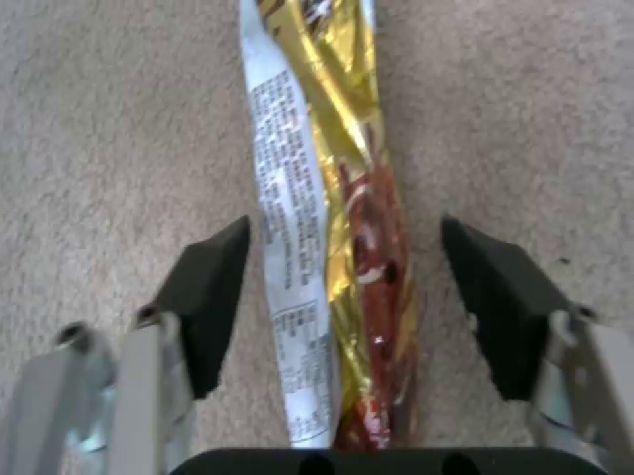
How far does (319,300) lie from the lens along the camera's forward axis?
112 millimetres

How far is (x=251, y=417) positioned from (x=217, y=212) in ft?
0.22

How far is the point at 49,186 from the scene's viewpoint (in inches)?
6.12

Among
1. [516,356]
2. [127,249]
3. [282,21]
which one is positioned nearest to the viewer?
[516,356]

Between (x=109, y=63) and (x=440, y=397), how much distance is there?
0.599 ft

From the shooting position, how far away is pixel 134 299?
5.83 inches

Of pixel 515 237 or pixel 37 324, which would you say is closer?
pixel 515 237

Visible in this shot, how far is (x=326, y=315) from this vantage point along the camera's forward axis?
109mm

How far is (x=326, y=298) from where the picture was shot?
0.11 meters

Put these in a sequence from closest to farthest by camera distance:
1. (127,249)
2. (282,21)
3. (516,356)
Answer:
(516,356) → (282,21) → (127,249)

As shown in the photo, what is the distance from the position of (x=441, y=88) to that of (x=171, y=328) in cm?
11.5

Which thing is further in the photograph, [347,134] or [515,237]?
[515,237]

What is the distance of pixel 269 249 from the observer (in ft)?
0.41

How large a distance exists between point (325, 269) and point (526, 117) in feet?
0.29

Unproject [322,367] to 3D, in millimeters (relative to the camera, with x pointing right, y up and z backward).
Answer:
(1, -33, -109)

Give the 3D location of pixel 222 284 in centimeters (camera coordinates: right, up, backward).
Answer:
(-2.7, -1.0, -9.2)

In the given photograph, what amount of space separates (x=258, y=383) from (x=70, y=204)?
11.1cm

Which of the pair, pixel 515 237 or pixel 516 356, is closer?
pixel 516 356

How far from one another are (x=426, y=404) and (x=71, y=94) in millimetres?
191

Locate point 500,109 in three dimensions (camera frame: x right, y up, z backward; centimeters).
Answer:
(7.0, 3.7, -12.4)

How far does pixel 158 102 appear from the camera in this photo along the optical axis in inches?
5.80

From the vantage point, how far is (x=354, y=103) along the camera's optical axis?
0.10m

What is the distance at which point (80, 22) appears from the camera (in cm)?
15.5
